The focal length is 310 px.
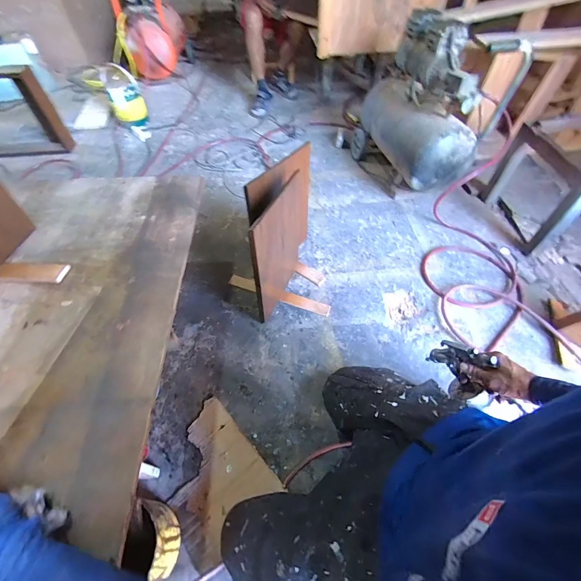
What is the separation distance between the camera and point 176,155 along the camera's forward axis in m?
1.71

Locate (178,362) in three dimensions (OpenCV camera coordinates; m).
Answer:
(-0.337, 0.217, 0.945)

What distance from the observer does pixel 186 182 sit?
2.653ft

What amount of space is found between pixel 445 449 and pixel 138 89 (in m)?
2.19

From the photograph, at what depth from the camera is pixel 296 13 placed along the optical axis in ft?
5.41

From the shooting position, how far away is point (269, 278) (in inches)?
43.14

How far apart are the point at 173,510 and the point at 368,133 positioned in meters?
1.70

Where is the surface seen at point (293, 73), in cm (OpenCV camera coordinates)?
(2.1, -149.4, 216.6)

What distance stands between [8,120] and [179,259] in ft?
7.35

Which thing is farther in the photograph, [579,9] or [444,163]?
[579,9]

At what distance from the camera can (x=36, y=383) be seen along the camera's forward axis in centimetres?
47.9

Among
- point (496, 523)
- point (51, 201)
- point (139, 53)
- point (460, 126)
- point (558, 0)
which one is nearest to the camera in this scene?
point (496, 523)

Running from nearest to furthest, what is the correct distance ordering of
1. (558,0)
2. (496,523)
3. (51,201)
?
1. (496,523)
2. (51,201)
3. (558,0)

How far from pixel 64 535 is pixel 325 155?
1.75 meters

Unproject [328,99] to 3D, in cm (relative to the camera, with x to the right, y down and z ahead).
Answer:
(24.6, -124.6, 205.1)

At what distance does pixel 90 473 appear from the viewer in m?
0.41

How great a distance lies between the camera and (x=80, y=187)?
2.586 feet

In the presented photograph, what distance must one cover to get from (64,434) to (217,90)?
237.2 cm

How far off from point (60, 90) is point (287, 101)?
1.54 metres

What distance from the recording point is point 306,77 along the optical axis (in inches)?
85.17

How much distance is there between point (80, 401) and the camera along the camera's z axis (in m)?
0.47

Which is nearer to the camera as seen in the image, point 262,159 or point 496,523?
point 496,523

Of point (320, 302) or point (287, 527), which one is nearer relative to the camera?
point (287, 527)
